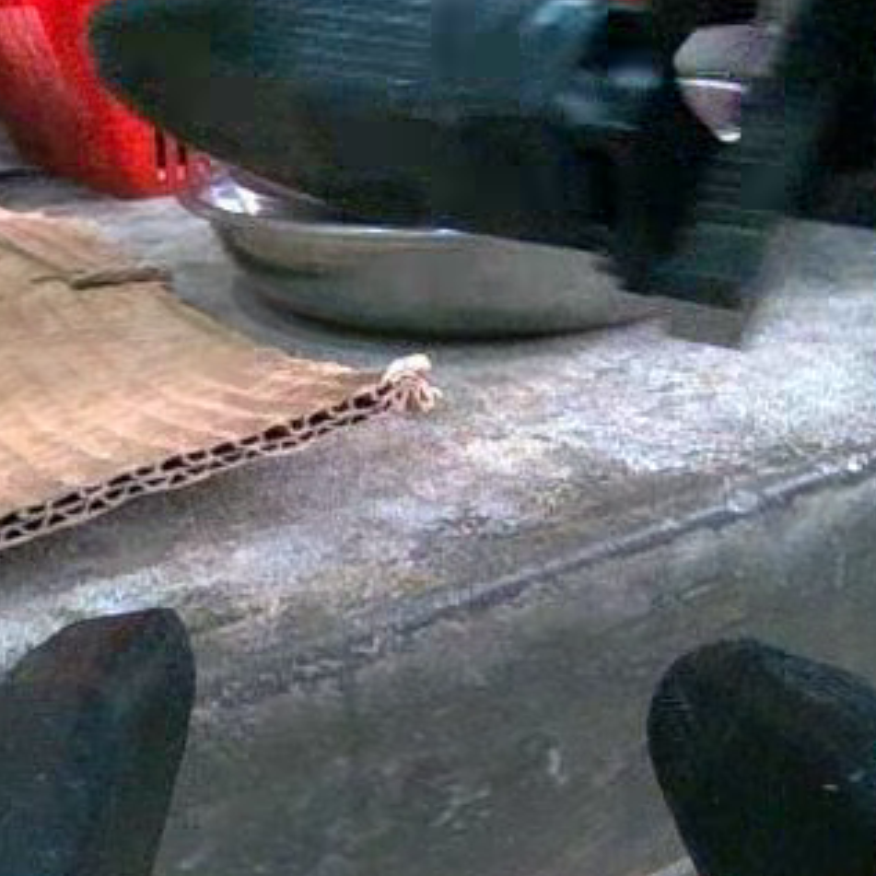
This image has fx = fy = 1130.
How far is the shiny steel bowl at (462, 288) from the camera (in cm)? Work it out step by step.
Physical size ≈ 9.5 cm
Opposite edges: (220, 235), (617, 323)
Size in pixels = √((617 - 220)² + (323 - 235)²) = 407 px
Depth = focal length × physical size / size in pixels = 1130 × 9.5 / 407 = 26.4 cm
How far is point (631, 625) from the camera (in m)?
0.175
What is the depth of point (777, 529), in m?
0.183
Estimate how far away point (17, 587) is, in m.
0.156
